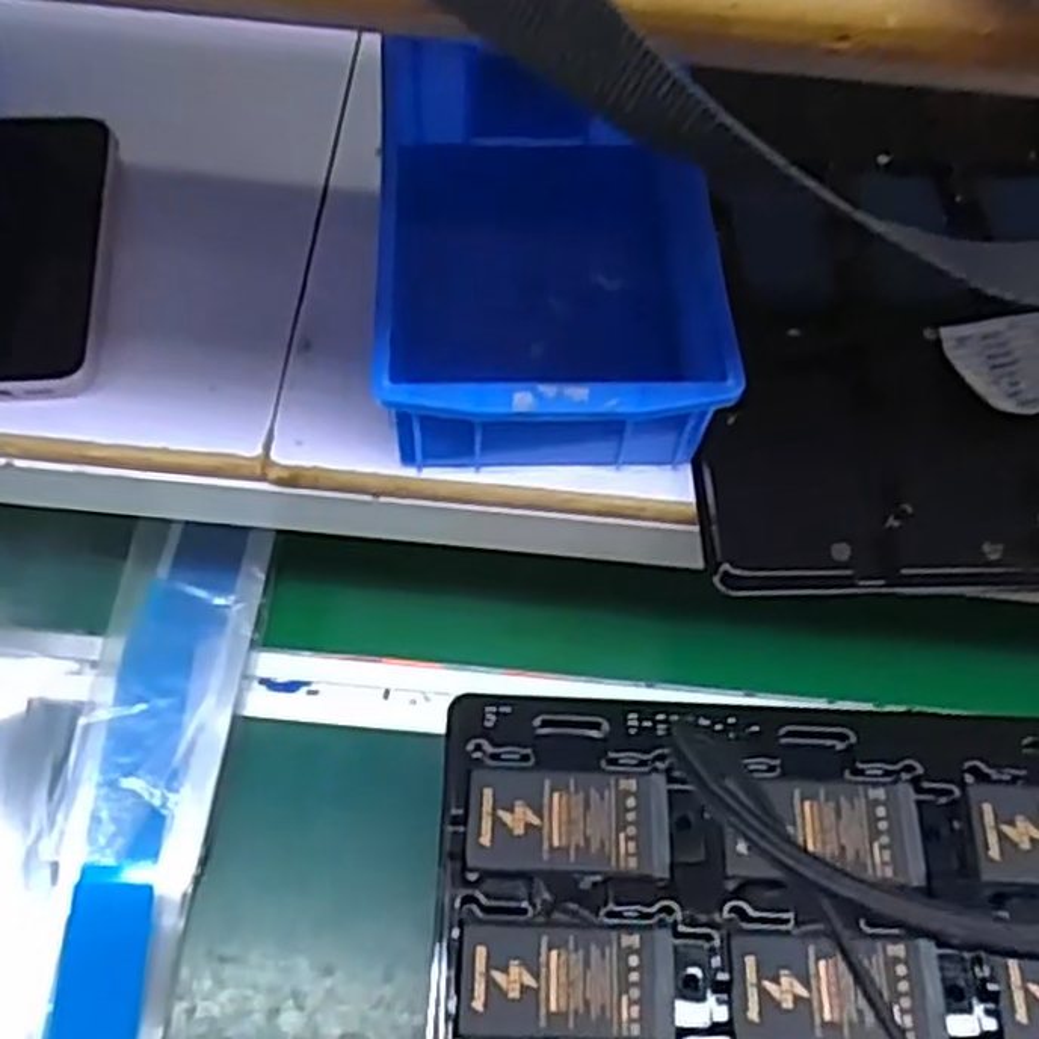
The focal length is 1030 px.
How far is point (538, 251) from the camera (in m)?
0.392
